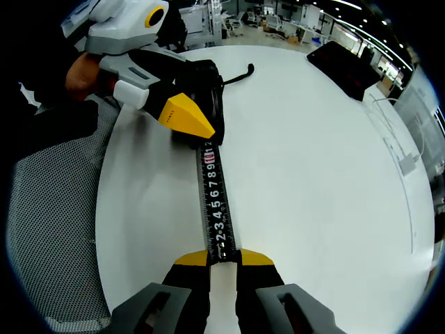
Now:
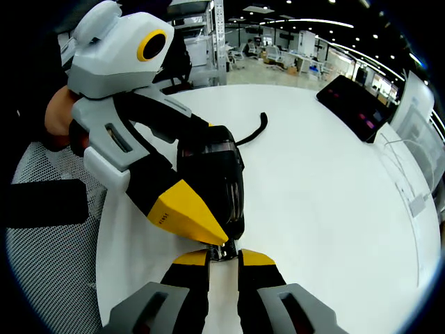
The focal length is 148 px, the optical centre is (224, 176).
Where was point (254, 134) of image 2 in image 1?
[239, 77]
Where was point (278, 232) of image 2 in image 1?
[258, 146]
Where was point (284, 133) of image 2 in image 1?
[268, 80]
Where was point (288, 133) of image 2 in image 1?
[273, 80]
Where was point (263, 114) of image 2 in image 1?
[250, 65]
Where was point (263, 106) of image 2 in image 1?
[253, 61]
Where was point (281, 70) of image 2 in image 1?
[281, 39]
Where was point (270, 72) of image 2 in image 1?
[270, 40]
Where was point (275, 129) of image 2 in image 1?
[261, 77]
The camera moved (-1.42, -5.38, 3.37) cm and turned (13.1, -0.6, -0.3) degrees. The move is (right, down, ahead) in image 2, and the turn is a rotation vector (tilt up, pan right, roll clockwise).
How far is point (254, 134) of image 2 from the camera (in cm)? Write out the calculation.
Match in image 1: (239, 77)
Lens distortion: too large to triangulate
Depth by eye ~ 22.6 cm
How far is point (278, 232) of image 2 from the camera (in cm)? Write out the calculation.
Match in image 1: (258, 146)
Lens distortion: too large to triangulate
Depth by eye ~ 13.7 cm
